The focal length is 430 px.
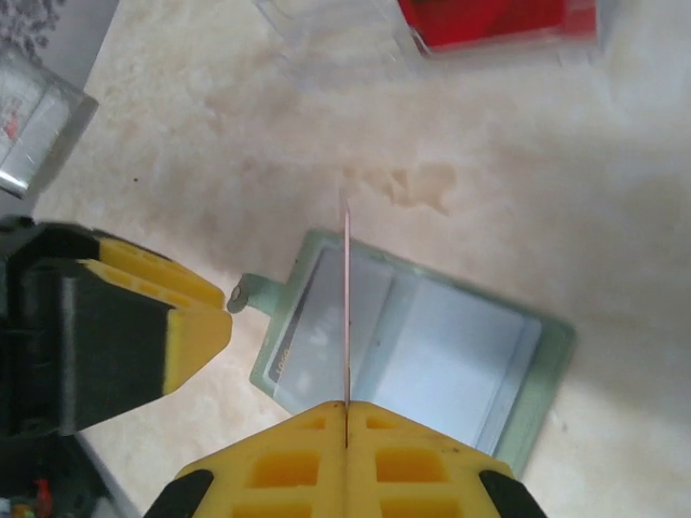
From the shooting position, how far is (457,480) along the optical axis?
6.0 cm

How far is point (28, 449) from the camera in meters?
0.35

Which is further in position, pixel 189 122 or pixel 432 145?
pixel 189 122

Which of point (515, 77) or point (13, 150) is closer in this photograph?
point (13, 150)

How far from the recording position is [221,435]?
0.27 m

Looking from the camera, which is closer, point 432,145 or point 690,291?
point 690,291

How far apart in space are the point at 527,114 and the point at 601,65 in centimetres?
3.7

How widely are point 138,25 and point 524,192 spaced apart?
0.49 metres

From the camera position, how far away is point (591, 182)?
7.39 inches

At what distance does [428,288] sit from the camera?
21.2 centimetres

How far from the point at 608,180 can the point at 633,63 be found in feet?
0.18

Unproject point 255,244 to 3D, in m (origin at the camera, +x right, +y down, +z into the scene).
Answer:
(-0.063, -0.013, 0.297)

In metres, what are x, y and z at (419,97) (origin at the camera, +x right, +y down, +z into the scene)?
(0.043, -0.097, 0.249)

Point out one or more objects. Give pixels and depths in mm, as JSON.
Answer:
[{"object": "open card holder", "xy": [432, 356], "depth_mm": 202}]

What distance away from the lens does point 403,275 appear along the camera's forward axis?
22.3 centimetres

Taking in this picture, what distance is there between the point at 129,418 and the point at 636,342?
1.119 ft

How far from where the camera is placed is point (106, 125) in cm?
47.1

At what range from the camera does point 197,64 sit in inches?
15.58
